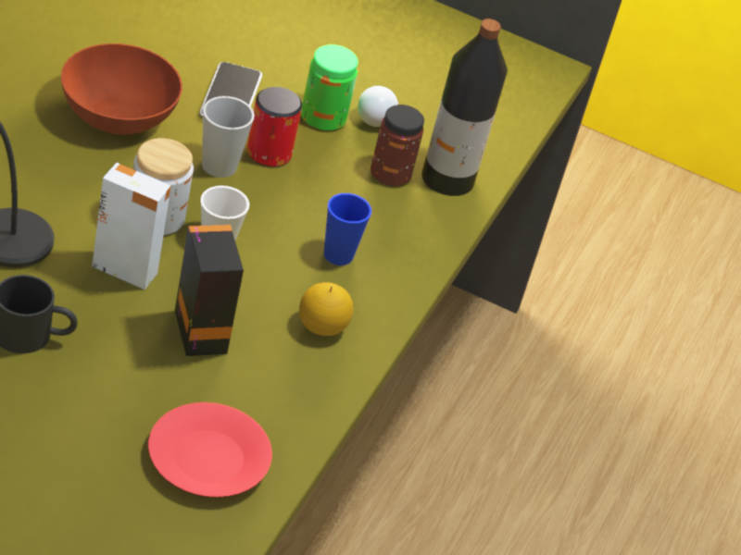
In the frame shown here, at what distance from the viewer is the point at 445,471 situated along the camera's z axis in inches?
141.46

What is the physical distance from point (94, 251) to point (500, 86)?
675mm

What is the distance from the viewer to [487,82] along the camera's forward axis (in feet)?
9.947

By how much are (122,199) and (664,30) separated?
1.731 metres

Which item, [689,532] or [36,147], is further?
[689,532]

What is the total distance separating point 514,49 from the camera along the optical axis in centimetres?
351.1

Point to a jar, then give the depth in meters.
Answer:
(397, 145), 3.114 meters

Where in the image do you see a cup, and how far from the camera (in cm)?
[224,207], 300.6 cm

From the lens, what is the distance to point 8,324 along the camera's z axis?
2.733 metres

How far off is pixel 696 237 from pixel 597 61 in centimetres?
81.7

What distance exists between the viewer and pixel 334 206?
299.6 centimetres

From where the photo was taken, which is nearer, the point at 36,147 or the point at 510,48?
the point at 36,147

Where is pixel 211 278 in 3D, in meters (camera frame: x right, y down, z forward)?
(-0.218, 0.002, 2.723)

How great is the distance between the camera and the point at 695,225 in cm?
423.6

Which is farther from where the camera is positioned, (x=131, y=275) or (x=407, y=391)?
(x=407, y=391)

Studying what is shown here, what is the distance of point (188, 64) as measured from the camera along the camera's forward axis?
3308mm

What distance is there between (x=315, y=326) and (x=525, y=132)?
666 mm

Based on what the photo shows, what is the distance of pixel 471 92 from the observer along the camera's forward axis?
304.4cm

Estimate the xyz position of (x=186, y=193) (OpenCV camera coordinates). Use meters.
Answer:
(-0.275, -0.125, 2.961)
